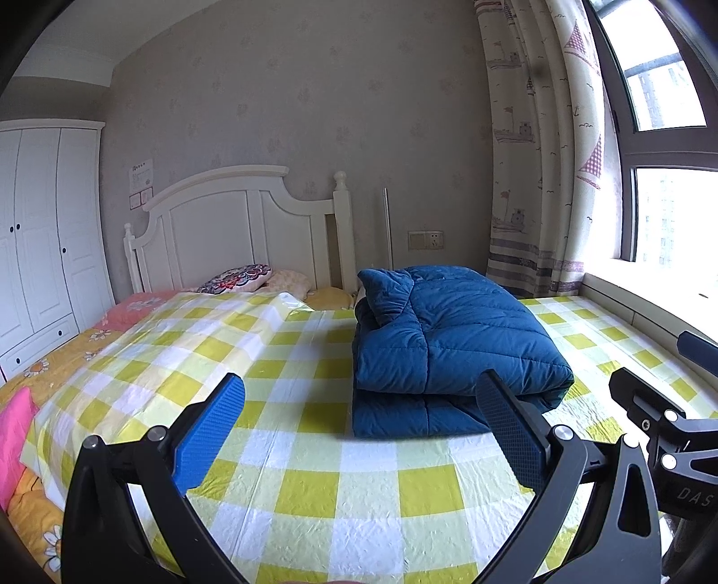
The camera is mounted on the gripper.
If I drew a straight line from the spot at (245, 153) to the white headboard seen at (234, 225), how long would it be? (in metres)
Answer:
Close to 0.40 meters.
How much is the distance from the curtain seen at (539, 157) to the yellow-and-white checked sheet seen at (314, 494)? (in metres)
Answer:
Best guess: 1.15 meters.
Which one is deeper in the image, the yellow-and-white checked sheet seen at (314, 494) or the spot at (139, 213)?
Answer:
The farther one is the spot at (139, 213).
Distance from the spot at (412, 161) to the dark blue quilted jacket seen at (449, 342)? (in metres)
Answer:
Roughly 1.18 meters.
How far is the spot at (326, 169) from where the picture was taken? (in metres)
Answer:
It's about 1.25 meters away.
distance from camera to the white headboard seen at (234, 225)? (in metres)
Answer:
It's roughly 1.32 meters from the lens.
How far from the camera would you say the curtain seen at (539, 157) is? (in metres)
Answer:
Maybe 0.77 meters.
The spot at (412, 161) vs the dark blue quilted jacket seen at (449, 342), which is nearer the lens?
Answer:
The dark blue quilted jacket seen at (449, 342) sits closer.
